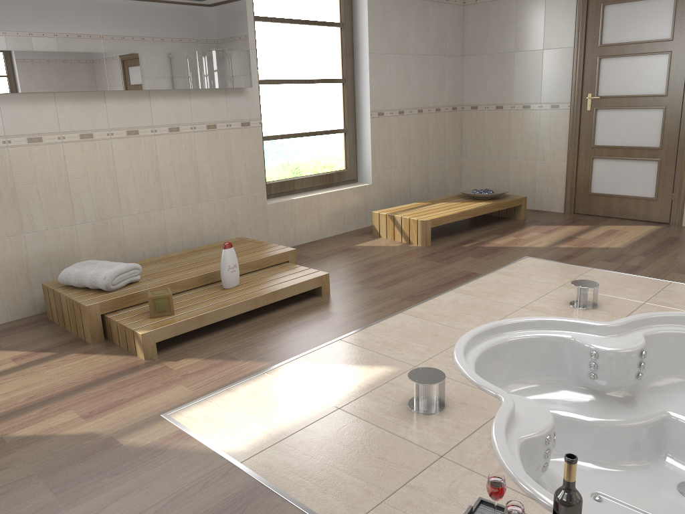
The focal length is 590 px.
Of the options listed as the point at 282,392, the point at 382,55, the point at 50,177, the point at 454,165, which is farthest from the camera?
the point at 454,165

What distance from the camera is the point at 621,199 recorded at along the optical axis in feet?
18.2

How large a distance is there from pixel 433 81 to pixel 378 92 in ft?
2.85

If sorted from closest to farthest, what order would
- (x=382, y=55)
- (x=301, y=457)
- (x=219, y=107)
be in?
(x=301, y=457) → (x=219, y=107) → (x=382, y=55)

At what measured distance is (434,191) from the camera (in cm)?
636

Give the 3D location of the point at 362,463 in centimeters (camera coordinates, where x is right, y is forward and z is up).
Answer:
(7, 203, -71)

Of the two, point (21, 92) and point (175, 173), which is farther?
point (175, 173)

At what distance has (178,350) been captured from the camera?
3.02 m

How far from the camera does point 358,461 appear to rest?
2.05 m

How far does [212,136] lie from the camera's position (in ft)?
14.1

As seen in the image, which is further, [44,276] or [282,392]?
[44,276]

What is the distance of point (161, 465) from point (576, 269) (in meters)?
3.09

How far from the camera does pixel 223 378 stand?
2695 millimetres

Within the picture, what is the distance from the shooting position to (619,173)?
18.1ft

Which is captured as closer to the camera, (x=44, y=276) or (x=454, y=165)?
(x=44, y=276)

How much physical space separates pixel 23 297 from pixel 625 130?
505 cm

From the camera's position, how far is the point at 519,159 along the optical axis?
6.15 metres

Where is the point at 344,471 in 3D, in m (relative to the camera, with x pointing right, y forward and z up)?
(0.01, 1.99, -0.72)

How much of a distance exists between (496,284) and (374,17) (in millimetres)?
2821

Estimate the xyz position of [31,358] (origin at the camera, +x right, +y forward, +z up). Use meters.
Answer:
(-1.57, 2.99, -0.51)

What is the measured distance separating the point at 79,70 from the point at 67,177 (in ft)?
2.09

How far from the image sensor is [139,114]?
12.7ft

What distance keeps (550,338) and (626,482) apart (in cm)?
76
